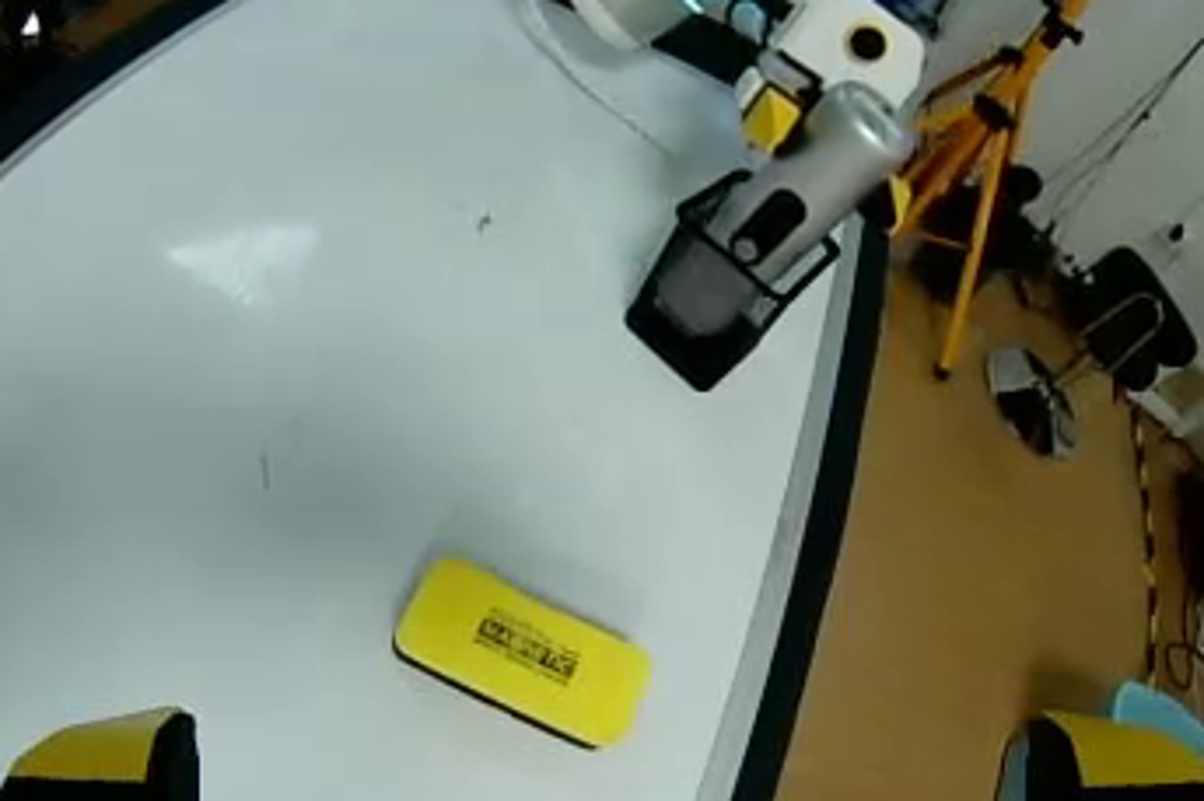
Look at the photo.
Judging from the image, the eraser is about 112 mm long.
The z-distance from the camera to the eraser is 306 mm.
